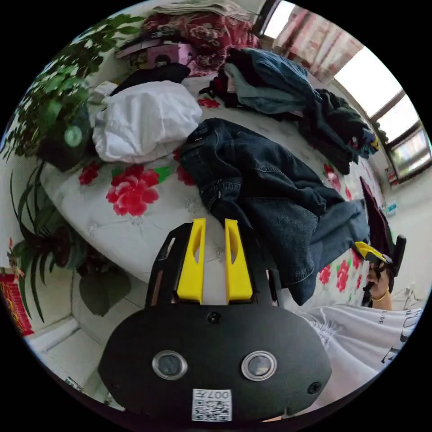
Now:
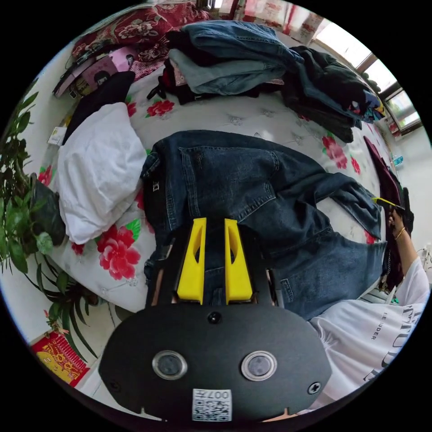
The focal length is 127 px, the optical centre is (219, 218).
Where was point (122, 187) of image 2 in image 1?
[180, 130]
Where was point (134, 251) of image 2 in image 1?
[154, 192]
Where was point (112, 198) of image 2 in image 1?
[167, 133]
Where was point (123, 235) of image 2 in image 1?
[148, 175]
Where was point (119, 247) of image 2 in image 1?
[138, 185]
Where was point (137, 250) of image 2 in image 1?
[158, 192]
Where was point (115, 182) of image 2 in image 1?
[177, 122]
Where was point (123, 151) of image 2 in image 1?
[189, 109]
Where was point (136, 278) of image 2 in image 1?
[143, 217]
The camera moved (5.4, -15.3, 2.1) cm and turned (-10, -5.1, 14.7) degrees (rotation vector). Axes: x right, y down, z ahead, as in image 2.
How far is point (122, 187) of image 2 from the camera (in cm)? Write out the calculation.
Match in image 1: (180, 130)
Lens distortion: too large to triangulate
Depth by eye: about 18.4 cm
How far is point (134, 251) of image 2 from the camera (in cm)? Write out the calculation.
Match in image 1: (154, 192)
Lens distortion: too large to triangulate
Depth by eye: about 25.9 cm
